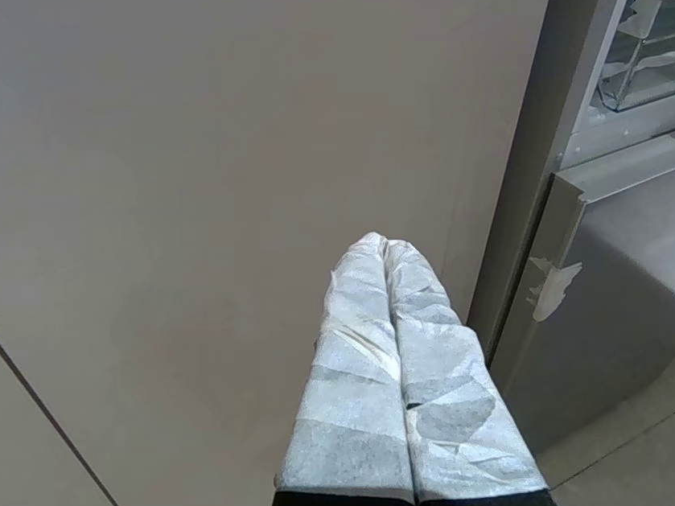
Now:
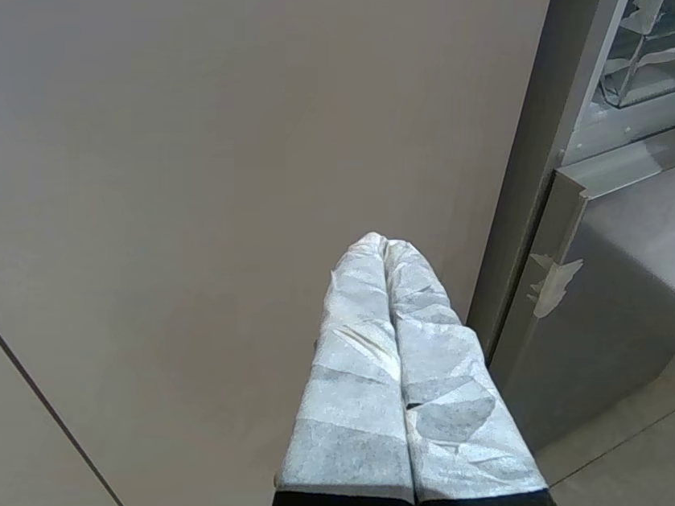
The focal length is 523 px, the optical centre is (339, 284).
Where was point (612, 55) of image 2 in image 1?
[610, 59]
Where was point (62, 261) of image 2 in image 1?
[60, 267]
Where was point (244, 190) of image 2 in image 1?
[242, 195]
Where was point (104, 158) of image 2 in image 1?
[102, 165]
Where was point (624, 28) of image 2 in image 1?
[622, 32]
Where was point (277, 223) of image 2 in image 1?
[275, 228]
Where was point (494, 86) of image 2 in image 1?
[492, 91]
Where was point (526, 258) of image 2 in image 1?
[525, 261]
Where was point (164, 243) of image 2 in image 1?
[163, 249]
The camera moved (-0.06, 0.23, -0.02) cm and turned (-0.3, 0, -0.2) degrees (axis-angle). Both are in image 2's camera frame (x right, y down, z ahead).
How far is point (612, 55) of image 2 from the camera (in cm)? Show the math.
Same point in image 1: (610, 59)
Lens distortion: small
With the camera's turn undone = (610, 59) rotated by (0.3, 0, 0.2) degrees = (611, 57)
Disparity in y = 57 - 55 = 2 px, too small to triangulate
Estimated depth: about 55.2 cm
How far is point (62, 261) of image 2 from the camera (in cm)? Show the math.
Same point in image 1: (60, 267)
Lens distortion: small
With the camera's turn undone = (60, 267) rotated by (0.3, 0, 0.2) degrees = (60, 263)
Disparity in x = 60 - 62 = -2 px, too small to triangulate
Estimated depth: about 33.6 cm
